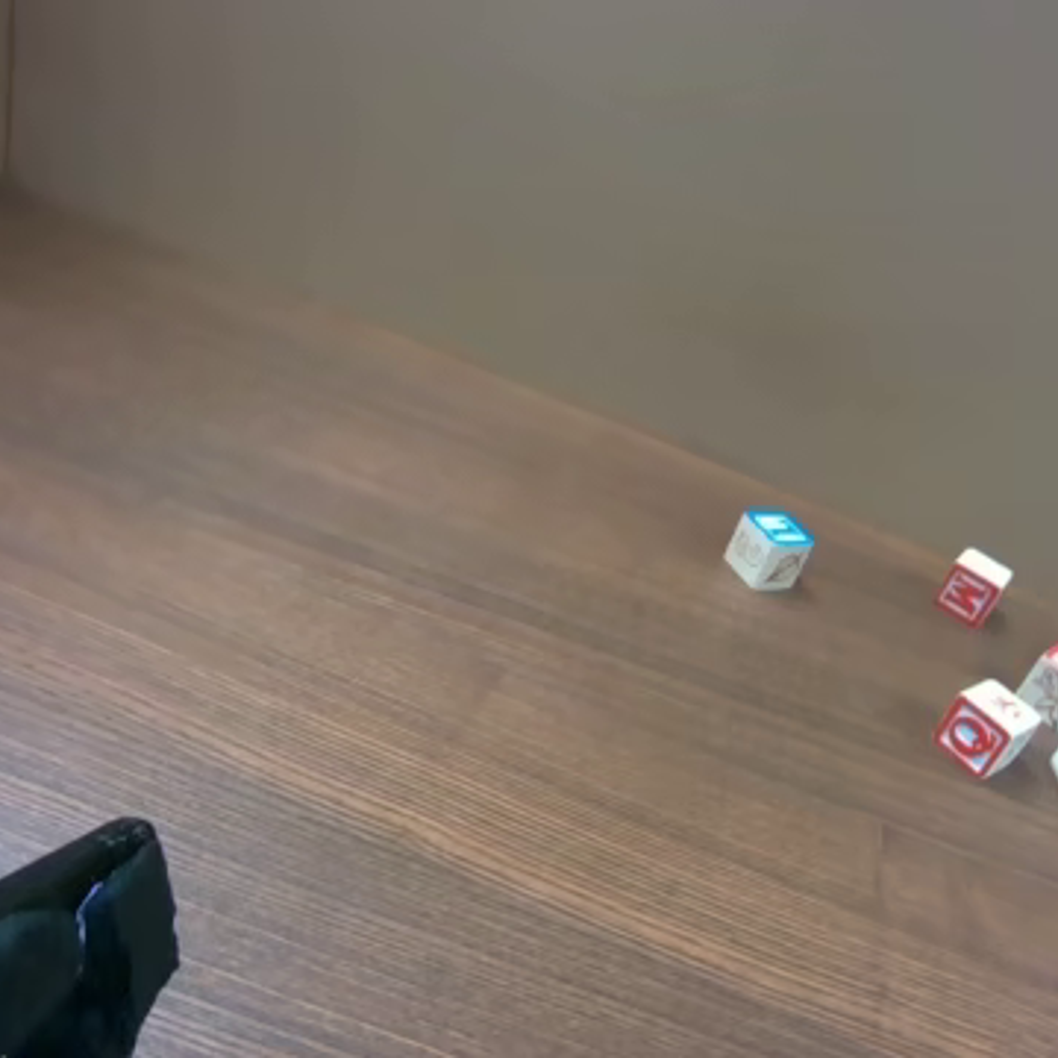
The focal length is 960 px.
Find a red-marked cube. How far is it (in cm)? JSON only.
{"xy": [985, 730], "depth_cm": 42.5}
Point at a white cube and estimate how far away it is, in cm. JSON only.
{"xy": [771, 545], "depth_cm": 49.5}
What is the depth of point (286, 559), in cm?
39.5
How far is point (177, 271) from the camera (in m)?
0.602
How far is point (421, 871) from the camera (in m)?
0.290
